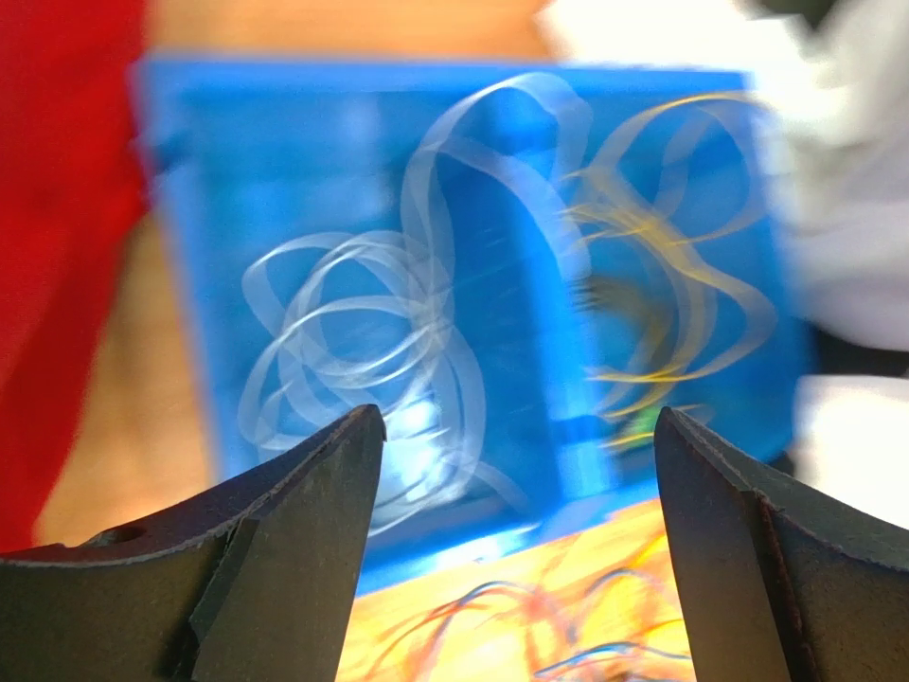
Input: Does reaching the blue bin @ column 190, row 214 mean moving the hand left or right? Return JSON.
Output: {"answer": "left"}
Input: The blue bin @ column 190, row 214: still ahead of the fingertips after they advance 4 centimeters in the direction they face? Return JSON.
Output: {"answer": true}
